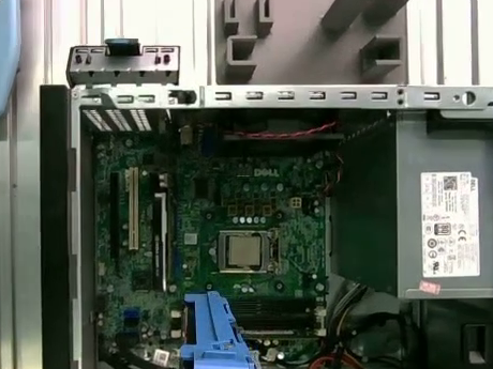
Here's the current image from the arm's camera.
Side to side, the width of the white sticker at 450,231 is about 4.2 centimetres.
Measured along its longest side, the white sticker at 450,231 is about 7.7 centimetres.
